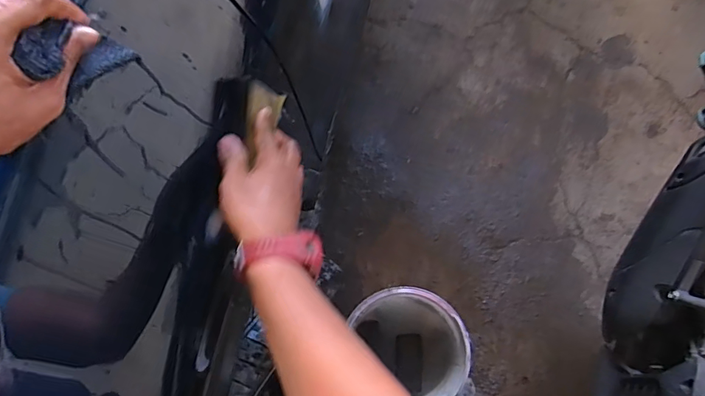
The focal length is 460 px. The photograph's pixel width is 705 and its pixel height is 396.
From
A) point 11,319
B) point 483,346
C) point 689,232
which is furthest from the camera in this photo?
point 483,346

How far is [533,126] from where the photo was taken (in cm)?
148.9

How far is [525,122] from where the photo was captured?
1494mm

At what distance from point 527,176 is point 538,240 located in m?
0.212

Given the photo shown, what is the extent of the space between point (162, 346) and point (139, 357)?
0.091ft

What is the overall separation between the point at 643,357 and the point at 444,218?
25.08 inches

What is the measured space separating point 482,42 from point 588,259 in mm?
793

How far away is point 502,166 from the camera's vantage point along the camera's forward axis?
1.453m

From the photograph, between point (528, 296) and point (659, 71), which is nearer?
point (528, 296)

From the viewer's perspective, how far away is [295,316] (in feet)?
1.259

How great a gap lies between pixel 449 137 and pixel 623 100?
0.603 meters

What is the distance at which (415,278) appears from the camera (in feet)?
4.467

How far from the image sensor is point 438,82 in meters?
1.528

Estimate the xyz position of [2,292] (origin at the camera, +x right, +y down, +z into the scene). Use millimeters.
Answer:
(-349, 96, 489)

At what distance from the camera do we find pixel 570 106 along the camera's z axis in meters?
1.500

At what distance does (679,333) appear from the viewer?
3.123 feet

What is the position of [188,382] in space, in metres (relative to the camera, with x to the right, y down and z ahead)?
(-0.191, 0.219, 0.552)

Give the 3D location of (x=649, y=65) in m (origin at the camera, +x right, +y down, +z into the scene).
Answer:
(1.006, -0.446, 1.516)

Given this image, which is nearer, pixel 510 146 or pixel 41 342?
pixel 41 342

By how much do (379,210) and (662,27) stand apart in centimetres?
117.5

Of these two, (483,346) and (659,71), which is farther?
(659,71)

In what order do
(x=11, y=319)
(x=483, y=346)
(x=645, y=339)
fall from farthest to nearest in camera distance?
(x=483, y=346)
(x=645, y=339)
(x=11, y=319)

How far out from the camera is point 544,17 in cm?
152.9
